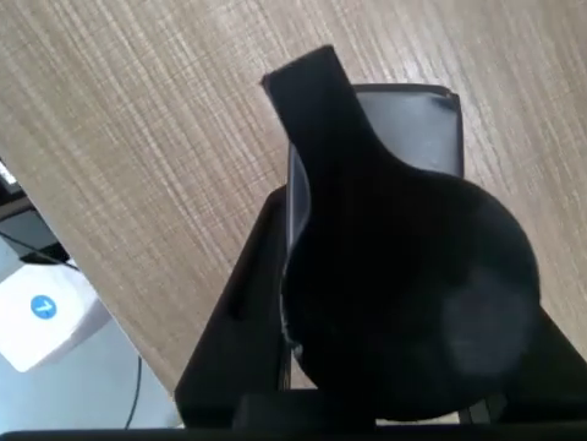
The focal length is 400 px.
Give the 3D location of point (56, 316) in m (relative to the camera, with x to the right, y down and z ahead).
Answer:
(-0.431, 0.176, 0.761)

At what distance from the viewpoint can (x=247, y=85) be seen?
16.9cm

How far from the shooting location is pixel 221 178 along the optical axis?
0.585 feet

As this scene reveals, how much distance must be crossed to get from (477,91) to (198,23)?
0.119 metres

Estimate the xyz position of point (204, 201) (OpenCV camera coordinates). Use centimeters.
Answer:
(-3.9, -0.9, 18.1)

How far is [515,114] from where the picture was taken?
0.160m

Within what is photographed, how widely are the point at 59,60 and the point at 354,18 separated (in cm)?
12.5

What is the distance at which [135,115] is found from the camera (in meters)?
0.176

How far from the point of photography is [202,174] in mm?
179

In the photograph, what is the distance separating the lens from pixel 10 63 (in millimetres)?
177

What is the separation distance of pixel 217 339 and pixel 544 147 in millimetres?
157

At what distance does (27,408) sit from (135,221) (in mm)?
1179

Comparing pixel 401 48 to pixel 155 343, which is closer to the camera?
pixel 401 48

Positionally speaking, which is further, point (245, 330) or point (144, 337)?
point (144, 337)

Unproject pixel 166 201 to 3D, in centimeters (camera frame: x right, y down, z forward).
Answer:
(-5.6, -0.9, 18.3)

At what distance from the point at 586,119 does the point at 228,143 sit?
15.3 centimetres

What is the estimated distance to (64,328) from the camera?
766mm

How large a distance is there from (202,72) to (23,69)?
7.7cm

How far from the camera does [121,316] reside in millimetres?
197

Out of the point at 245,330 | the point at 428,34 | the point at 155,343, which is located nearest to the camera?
the point at 245,330

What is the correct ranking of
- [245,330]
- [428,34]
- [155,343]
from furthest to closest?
[155,343]
[428,34]
[245,330]

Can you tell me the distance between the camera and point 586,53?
0.153 meters

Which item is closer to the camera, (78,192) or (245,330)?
(245,330)
